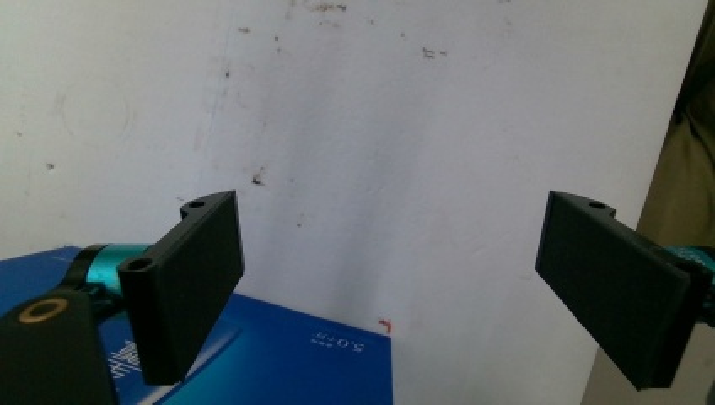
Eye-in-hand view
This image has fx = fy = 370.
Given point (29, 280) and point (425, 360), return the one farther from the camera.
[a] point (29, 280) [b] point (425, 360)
b

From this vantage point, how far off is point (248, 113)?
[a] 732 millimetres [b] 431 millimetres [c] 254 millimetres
c

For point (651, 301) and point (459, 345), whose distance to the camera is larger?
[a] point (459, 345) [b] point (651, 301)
a

